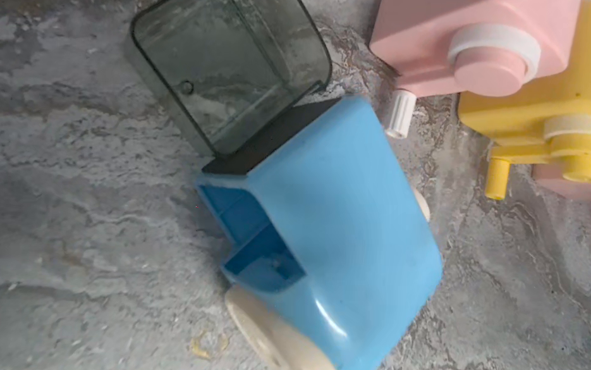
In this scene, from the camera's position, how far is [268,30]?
176 millimetres

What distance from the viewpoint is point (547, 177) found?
0.259m

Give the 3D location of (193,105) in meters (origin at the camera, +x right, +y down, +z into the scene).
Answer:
(-0.037, -0.028, 0.163)

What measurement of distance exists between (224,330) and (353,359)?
0.191 ft

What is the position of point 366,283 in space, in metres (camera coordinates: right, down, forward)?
(0.023, 0.028, 0.133)

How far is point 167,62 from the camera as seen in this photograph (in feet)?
0.520

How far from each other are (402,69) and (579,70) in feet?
0.260

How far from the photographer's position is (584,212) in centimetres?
30.5

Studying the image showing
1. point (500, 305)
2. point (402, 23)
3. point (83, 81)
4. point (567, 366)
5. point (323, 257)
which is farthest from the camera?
point (567, 366)

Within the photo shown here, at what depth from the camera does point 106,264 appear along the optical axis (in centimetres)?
15.1

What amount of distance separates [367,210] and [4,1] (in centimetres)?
12.6

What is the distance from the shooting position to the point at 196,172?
0.165 meters

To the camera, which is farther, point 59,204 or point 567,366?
point 567,366

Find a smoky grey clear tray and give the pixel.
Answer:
[231,47]

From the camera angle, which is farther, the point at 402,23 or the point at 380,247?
the point at 402,23

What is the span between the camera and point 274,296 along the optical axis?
12.5 cm

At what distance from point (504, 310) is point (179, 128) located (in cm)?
21.7

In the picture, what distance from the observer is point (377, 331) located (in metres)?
0.137
